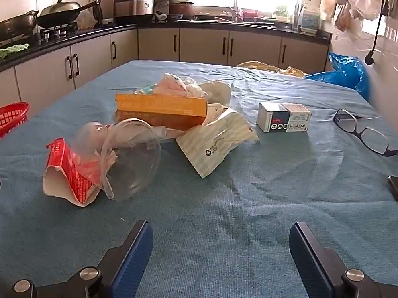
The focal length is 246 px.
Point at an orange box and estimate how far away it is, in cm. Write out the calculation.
Position in the image: (160, 111)
Edge pixels: (116, 105), (206, 115)
Span in the image = √((206 − 116)² + (115 − 105)²) = 91 px
True span ≈ 10.0 cm
Distance = focal length × true span / span in the image = 246 × 10.0 / 91 = 27.0 cm
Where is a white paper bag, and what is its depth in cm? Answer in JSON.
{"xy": [215, 144], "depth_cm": 26.5}
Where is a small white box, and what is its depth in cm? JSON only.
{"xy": [283, 118], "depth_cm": 35.5}
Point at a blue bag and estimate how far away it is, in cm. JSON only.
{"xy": [345, 73], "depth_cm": 88.0}
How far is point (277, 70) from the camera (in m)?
1.072
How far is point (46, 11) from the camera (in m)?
1.039
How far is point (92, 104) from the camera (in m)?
0.408
